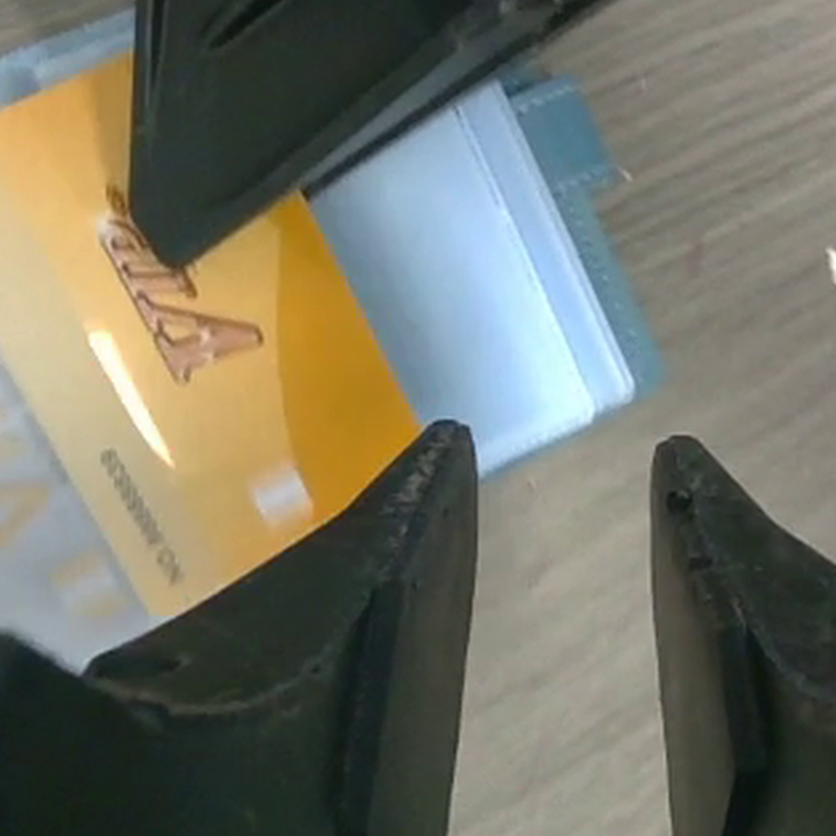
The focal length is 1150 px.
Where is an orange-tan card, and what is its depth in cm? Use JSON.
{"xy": [200, 372], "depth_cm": 18.8}
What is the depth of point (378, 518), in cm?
11.1
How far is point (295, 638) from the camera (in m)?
0.081
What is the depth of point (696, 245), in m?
0.241
